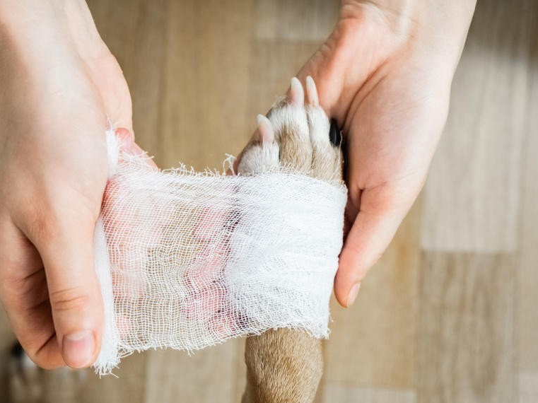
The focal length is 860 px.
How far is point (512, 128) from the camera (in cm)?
49.4
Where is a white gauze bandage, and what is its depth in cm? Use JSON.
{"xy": [211, 254], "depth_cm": 34.8}
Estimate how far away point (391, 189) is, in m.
0.362
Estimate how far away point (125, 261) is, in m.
0.350
